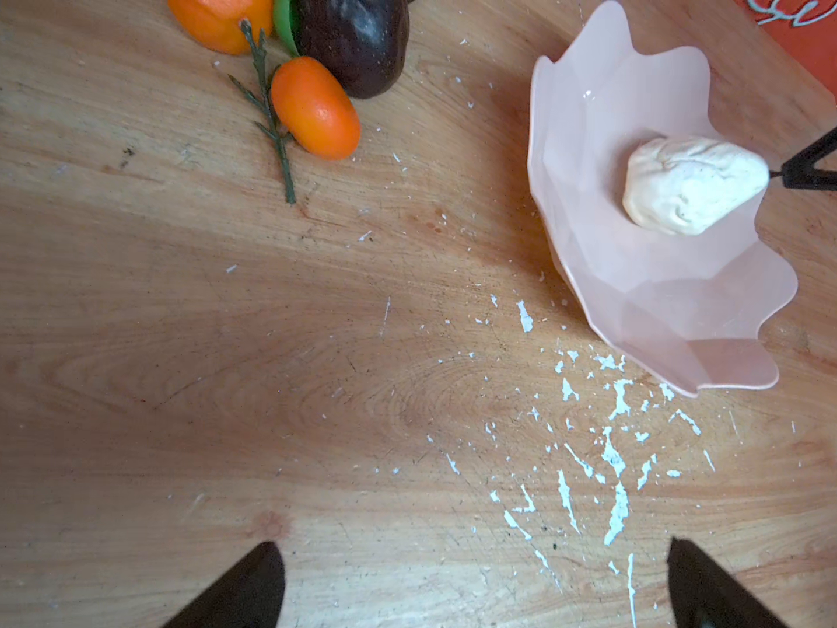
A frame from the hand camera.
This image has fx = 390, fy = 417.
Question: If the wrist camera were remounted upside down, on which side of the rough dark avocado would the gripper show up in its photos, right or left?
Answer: left

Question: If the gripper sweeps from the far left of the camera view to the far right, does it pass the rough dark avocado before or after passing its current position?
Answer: before

